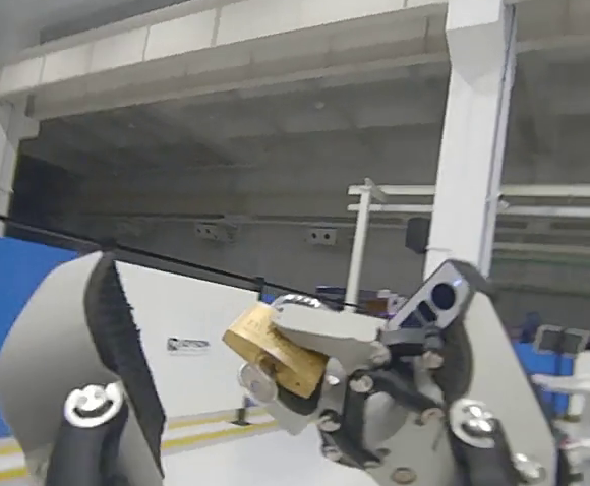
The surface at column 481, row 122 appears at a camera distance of 605.3 cm.
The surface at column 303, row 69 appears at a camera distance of 796.2 cm.
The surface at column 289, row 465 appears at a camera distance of 277.7 cm.
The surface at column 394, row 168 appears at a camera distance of 923.3 cm.
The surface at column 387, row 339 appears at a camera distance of 21.0 cm.
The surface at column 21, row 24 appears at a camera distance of 1005.1 cm.
